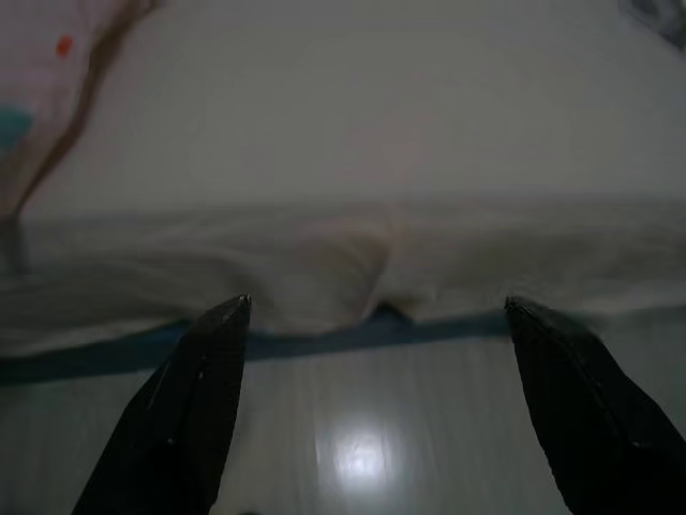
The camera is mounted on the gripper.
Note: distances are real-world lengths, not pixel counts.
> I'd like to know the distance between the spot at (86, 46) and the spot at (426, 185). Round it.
The vector from the spot at (86, 46) to the spot at (426, 185) has a length of 11 inches.
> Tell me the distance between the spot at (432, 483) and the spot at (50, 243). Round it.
The spot at (432, 483) and the spot at (50, 243) sit about 23 inches from each other.
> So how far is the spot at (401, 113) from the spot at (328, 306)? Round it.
The actual distance between the spot at (401, 113) and the spot at (328, 306) is close to 8 inches.
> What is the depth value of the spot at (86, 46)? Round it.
The distance between the lens and the spot at (86, 46) is 14 inches.
